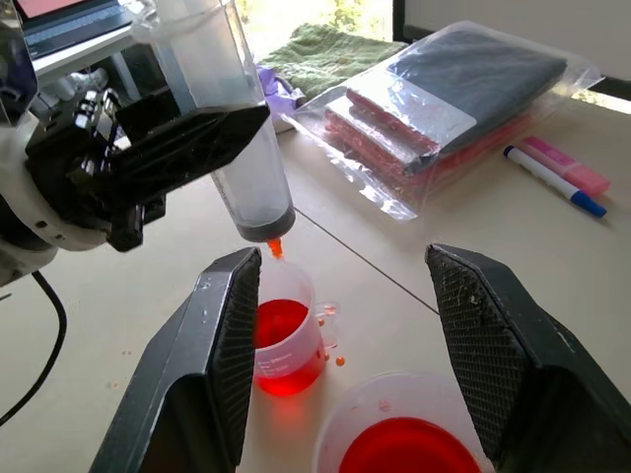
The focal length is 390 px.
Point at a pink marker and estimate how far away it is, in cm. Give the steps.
Pixel: (557, 162)
Edges: (523, 140), (604, 191)
Span in pixels = √((604 − 523)² + (191 − 140)²) = 96 px
Physical span ≈ 9.7 cm
Distance from the camera = focal length × physical span / span in pixels = 390 × 9.7 / 96 = 39.4 cm
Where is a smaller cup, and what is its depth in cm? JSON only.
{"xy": [288, 365], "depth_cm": 26.6}
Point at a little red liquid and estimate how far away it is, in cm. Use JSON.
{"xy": [404, 443], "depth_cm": 23.9}
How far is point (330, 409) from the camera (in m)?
0.294
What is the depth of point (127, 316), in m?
0.373
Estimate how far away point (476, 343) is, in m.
0.074
